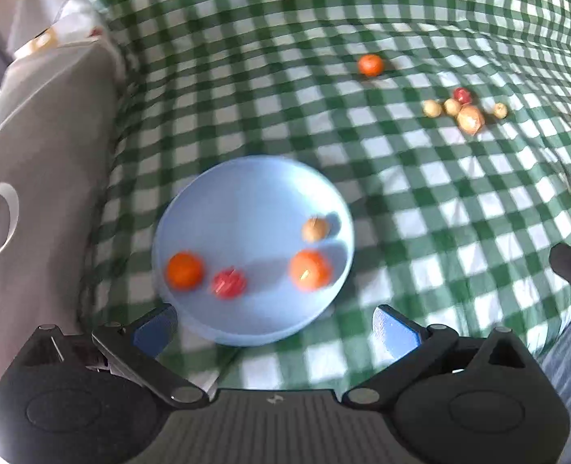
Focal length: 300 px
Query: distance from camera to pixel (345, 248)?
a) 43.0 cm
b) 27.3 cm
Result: b)
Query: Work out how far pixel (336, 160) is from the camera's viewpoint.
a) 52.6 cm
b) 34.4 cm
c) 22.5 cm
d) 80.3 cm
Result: b)
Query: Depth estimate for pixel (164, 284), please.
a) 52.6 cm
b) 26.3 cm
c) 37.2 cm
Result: b)
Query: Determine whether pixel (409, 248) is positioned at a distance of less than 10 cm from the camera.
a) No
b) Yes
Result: a)
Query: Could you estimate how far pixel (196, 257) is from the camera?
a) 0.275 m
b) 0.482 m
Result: a)
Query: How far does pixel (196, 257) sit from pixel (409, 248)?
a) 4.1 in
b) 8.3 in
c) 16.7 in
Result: b)
